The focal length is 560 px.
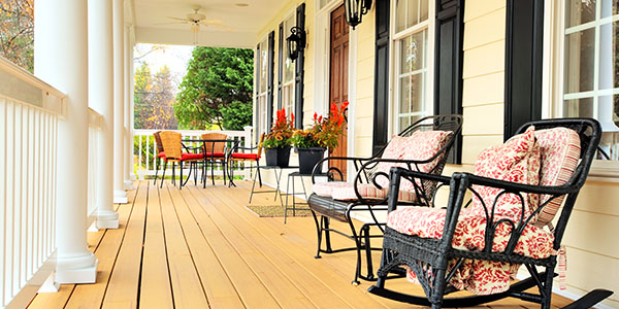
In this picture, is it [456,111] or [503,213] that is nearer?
[503,213]

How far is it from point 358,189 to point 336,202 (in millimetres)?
138

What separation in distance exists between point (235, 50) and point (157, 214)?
14.3 meters

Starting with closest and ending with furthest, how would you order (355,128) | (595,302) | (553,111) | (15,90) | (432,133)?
1. (15,90)
2. (595,302)
3. (553,111)
4. (432,133)
5. (355,128)

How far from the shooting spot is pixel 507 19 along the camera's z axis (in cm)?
306

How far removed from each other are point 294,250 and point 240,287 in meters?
1.01

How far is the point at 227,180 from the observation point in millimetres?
10828

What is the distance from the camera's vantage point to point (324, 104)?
6762 mm

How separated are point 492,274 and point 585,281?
0.76 metres

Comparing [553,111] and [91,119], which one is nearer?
[553,111]

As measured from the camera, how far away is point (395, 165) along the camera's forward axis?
345 centimetres

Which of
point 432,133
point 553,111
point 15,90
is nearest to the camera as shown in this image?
point 15,90

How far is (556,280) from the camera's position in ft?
8.88

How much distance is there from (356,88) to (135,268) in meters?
3.11

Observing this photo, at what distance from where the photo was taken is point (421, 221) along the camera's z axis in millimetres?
2100

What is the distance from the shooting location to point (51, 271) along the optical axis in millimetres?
2547

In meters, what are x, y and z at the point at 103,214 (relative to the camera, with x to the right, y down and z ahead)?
(-1.61, 0.47, 4.36)

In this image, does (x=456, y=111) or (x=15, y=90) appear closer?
(x=15, y=90)

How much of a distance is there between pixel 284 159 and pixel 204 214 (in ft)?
3.11

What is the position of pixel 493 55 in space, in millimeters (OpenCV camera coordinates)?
(1064, -575, 3225)

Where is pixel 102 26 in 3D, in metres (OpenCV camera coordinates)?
(-1.59, -0.99, 4.29)

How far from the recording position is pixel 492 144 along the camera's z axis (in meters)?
3.21

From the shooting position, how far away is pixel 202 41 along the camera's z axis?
1091cm
